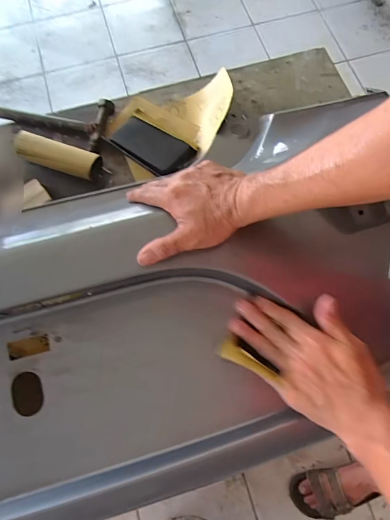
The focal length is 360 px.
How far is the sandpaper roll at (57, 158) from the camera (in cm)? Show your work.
Edges: (13, 142), (101, 170)
Physical size ≈ 15.3 cm
Size in the image = √((101 − 13)² + (170 − 142)²) = 92 px
Depth = focal length × physical size / size in the image = 360 × 15.3 / 92 = 59.9 cm
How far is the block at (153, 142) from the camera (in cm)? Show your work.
Edges: (115, 130), (186, 167)
Physical size ≈ 13.6 cm
Size in the image = √((186 − 115)² + (167 − 130)²) = 80 px
Depth = focal length × physical size / size in the image = 360 × 13.6 / 80 = 61.2 cm
